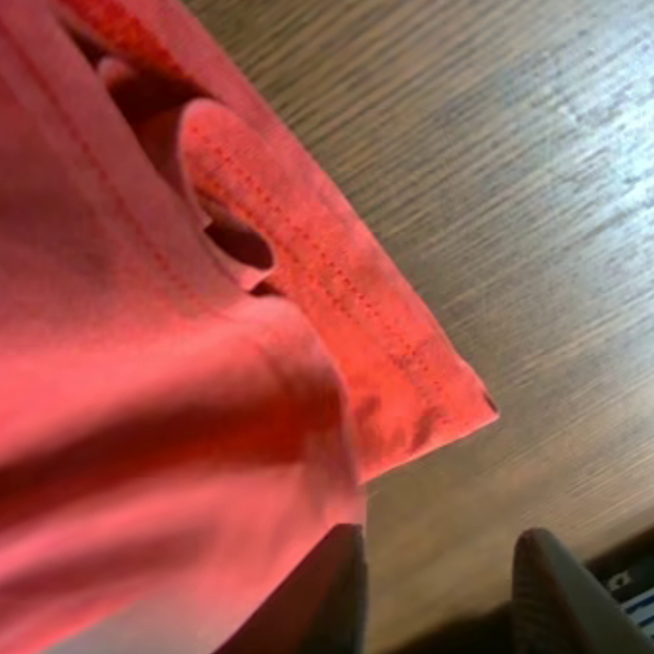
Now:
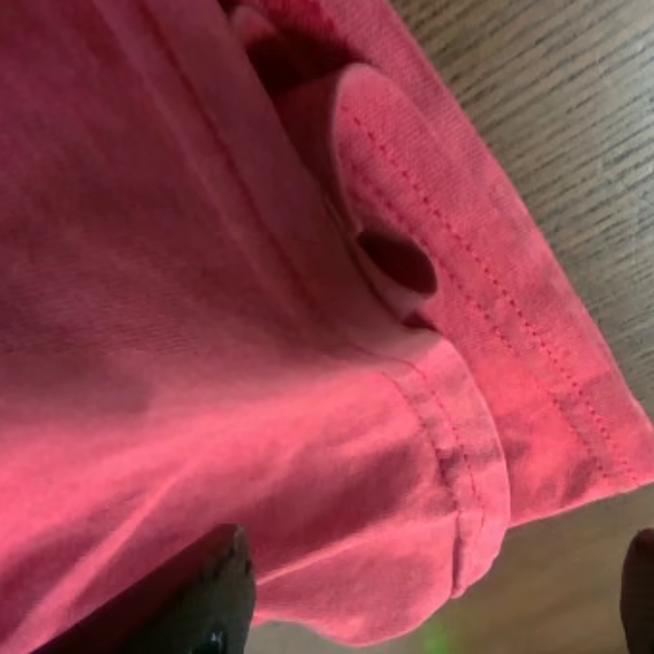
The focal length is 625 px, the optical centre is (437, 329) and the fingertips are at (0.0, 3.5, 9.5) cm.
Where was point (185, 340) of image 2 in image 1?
[74, 312]
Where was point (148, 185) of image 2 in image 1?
[38, 192]
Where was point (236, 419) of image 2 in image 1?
[123, 378]
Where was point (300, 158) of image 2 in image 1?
[155, 169]
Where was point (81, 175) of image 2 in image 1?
out of view
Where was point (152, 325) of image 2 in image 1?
[46, 301]
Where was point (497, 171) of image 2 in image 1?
[324, 177]
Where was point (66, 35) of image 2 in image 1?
out of view
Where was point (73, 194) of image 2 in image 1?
out of view
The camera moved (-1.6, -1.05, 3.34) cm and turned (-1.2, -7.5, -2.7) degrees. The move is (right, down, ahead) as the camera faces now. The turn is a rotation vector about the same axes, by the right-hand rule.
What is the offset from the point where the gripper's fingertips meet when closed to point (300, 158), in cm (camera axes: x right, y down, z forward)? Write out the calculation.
Match in image 1: (155, 169)
Lens distortion: small
With the camera's turn undone = (155, 169) rotated by (1.2, 7.5, 2.7) degrees = (255, 152)
Parallax in x = 255 - 300 = -45 px
Pixels from centre = 255 - 437 = -182 px
Depth = (focal length × move right - pixels from centre × move ahead) / parallax = (625 × (-1.6) - (-182) × 3.34) / (-45) = (-1000 - (-607.88)) / (-45) = -392.12 / (-45) = 8.7 cm
Right of the camera = (x - centre x) × depth / focal length = (300 - 437) × 8.7 / 625 = -1.9 cm
Down from the camera = (y - centre y) × depth / focal length = (158 - 329) × 8.7 / 625 = -2.4 cm
From the fingertips = (right, down, depth) - fingertips = (-1.9, -2.4, 8.7) - (0.0, 3.5, 9.5) = (-1.9, -5.9, -0.8) cm
Is that point where the fingertips would close? no
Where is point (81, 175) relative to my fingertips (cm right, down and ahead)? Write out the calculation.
Match in image 1: out of view, so can't triangulate
Depth by eye ≈ 9.4 cm
Right of the camera = (x - centre x) × depth / focal length = (81 - 437) × 9.4 / 625 = -5.4 cm
Down from the camera = (y - centre y) × depth / focal length = (175 - 329) × 9.4 / 625 = -2.3 cm
From the fingertips = (right, down, depth) - fingertips = (-5.4, -2.3, 9.4) - (0.0, 3.5, 9.5) = (-5.4, -5.8, -0.1) cm
Is that point where the fingertips would close? no
